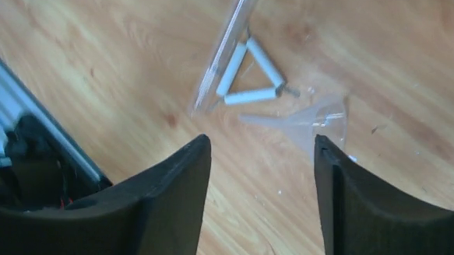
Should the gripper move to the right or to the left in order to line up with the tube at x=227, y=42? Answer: left
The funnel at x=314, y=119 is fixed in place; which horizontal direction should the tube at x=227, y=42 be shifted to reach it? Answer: right
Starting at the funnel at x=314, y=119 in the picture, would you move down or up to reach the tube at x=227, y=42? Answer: up
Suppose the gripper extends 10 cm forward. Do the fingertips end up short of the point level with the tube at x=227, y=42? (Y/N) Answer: Y
